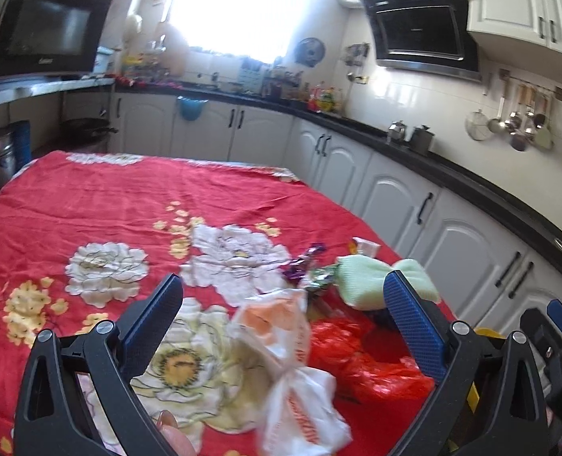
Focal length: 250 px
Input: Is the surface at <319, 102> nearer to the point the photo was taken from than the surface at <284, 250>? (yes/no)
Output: no
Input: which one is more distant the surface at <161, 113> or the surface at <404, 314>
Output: the surface at <161, 113>
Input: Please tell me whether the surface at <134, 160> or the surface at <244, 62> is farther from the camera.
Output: the surface at <244, 62>
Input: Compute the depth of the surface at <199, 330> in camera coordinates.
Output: around 0.224m
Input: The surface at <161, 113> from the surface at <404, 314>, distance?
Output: around 1.606m
